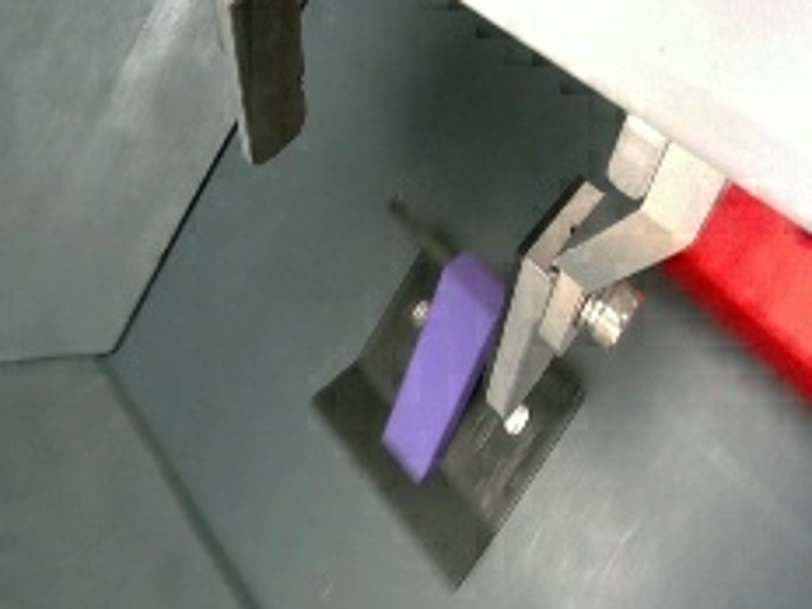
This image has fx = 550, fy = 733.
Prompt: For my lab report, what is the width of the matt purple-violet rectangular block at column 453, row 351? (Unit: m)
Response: 0.034 meters.

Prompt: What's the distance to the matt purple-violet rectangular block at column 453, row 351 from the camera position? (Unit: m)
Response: 0.277 meters.

